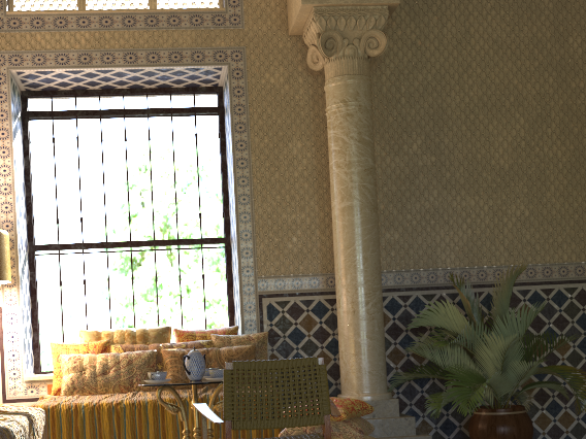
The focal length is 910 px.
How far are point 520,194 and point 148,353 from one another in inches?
216

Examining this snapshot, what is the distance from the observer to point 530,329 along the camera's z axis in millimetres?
12403

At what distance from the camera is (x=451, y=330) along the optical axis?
36.6ft

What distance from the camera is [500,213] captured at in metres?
12.6

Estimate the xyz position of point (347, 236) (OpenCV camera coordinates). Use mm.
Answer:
(663, 216, 11315)

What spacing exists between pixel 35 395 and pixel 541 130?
7609 mm

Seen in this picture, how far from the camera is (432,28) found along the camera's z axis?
12.8 m

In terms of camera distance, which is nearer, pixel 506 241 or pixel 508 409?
pixel 508 409

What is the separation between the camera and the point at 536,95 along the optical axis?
12.9m

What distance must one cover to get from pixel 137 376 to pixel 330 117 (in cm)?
399

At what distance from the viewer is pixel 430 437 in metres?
10.7

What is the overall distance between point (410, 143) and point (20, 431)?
22.4 feet

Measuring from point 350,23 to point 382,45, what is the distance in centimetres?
48

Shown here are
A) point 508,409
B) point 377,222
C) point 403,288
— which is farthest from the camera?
point 403,288

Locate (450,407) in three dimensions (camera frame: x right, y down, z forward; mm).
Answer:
(2106, 2512, 12103)

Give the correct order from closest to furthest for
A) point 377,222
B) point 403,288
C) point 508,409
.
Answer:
point 508,409 → point 377,222 → point 403,288

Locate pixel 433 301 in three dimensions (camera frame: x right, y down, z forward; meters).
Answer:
(1.88, 1.10, 12.26)

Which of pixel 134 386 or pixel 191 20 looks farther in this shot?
pixel 191 20

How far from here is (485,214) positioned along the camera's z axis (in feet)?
41.1

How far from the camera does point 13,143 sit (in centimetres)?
1182

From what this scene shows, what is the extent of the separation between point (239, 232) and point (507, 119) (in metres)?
3.96

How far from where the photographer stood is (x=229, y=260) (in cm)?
1290

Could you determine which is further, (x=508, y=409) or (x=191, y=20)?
(x=191, y=20)
